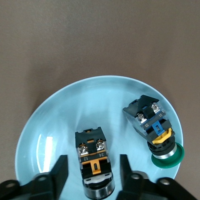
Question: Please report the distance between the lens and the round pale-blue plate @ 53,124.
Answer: Roughly 172 millimeters.

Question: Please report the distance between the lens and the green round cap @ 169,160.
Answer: Roughly 176 millimeters.

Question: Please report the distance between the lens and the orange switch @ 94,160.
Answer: Roughly 151 millimeters.

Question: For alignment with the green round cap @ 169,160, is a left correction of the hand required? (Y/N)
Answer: N.

